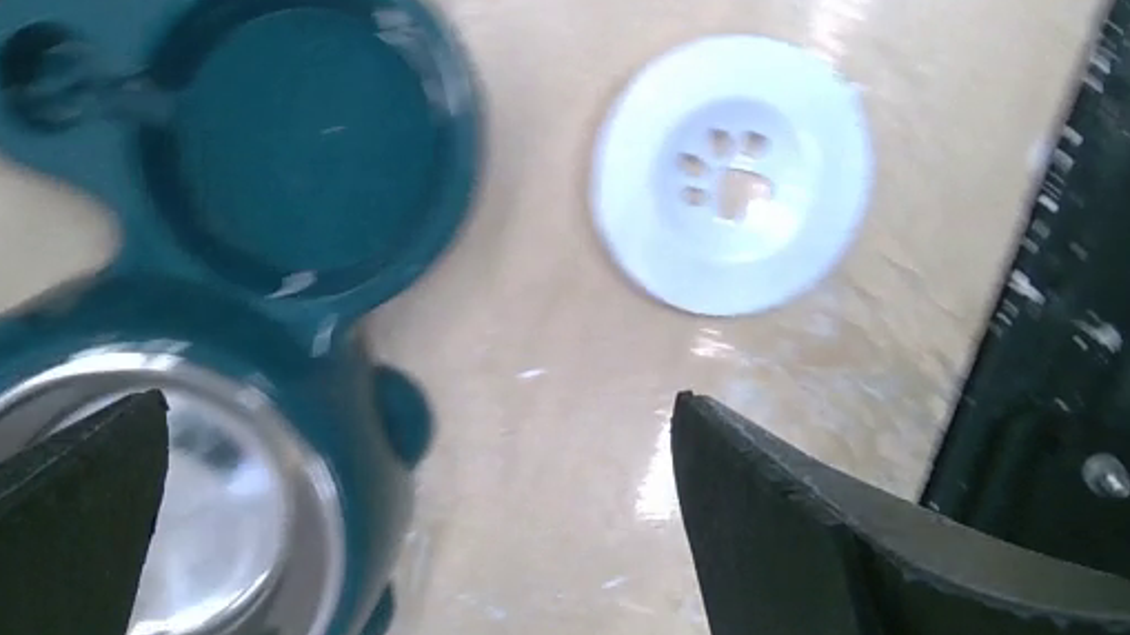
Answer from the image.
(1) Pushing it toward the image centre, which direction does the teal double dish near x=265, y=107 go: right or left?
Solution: right
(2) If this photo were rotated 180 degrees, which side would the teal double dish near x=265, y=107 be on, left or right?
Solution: right
